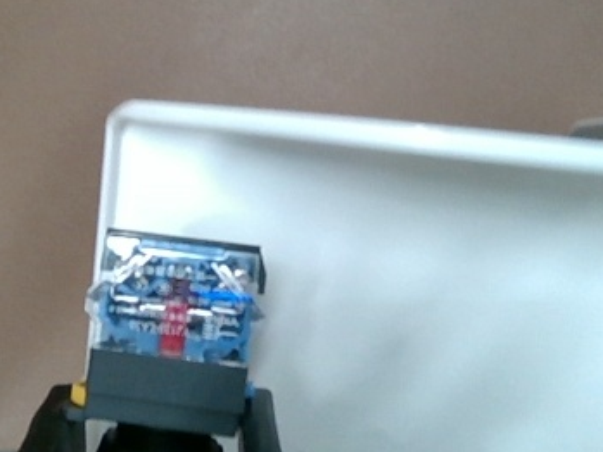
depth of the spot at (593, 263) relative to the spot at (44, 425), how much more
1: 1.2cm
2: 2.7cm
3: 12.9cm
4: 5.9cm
4
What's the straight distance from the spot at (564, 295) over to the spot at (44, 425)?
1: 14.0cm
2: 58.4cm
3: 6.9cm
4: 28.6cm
1
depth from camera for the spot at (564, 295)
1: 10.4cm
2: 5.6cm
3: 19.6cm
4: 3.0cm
3
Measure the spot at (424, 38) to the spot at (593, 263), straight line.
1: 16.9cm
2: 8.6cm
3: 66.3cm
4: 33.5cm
1
